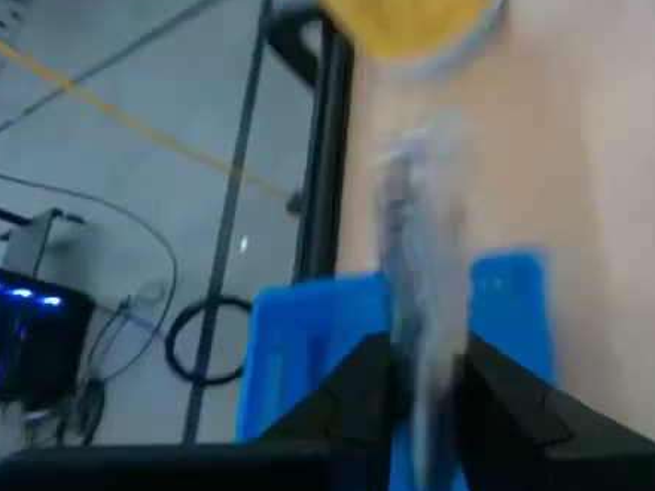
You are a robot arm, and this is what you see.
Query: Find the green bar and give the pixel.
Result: not in the image
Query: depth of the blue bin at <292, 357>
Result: 0.8 feet
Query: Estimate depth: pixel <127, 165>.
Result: 7.6 feet
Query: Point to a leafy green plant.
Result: can't see any leafy green plant
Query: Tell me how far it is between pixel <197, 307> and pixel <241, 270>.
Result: 0.7 feet
